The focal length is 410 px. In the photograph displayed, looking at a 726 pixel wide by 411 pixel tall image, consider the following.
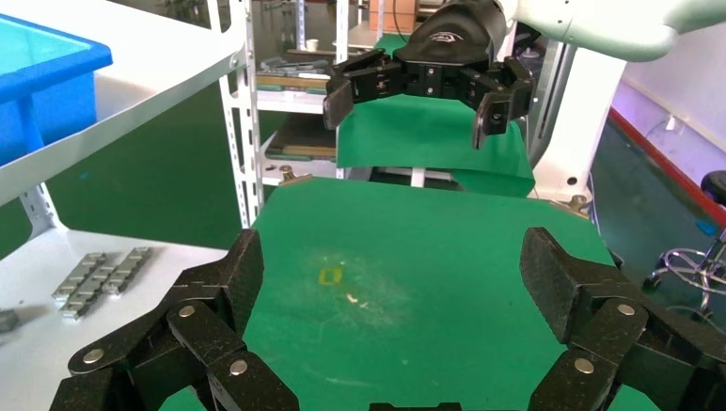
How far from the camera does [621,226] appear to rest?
212.6 centimetres

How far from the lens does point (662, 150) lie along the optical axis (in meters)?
2.729

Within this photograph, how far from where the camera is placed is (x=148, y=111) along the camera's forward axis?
0.392 metres

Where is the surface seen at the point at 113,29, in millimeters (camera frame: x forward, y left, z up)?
(526, 322, 227)

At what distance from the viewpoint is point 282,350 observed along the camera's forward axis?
45.4 cm

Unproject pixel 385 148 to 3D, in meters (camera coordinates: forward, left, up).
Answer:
(1.254, -0.067, 0.174)

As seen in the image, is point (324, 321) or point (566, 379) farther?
point (324, 321)

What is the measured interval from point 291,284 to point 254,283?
412 millimetres

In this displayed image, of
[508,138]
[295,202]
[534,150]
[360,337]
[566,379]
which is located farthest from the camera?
[534,150]

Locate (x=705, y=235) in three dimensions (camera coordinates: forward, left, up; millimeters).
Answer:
(2090, -1767, -156)

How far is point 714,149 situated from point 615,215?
0.766 m

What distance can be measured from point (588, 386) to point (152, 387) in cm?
9.8

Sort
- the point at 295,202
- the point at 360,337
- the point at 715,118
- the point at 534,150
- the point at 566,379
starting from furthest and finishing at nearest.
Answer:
the point at 715,118 → the point at 534,150 → the point at 295,202 → the point at 360,337 → the point at 566,379

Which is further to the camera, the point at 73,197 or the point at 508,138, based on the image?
the point at 73,197

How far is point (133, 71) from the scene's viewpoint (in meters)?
0.469

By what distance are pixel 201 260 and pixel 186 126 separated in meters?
2.323

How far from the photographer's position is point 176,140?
2.570 m

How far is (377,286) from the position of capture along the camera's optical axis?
551 mm

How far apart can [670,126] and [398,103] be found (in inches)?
94.33

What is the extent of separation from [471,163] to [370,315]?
2.770 feet

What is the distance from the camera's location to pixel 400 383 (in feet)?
1.412

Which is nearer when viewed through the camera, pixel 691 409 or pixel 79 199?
pixel 691 409

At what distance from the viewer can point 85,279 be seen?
63.6 cm
